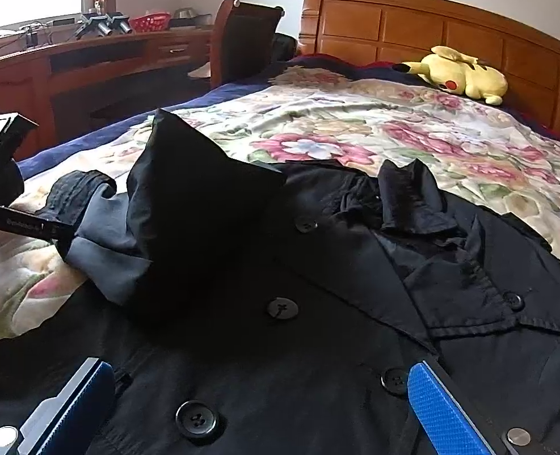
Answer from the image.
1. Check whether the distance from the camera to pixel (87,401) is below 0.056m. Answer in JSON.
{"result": false}
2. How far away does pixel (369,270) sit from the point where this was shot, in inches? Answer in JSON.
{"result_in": 11.6}
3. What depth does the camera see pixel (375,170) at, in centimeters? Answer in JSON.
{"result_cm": 53.2}
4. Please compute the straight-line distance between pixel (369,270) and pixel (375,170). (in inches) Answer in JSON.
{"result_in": 11.0}
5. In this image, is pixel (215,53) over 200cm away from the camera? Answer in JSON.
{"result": false}
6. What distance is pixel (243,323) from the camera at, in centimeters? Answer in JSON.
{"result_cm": 23.5}
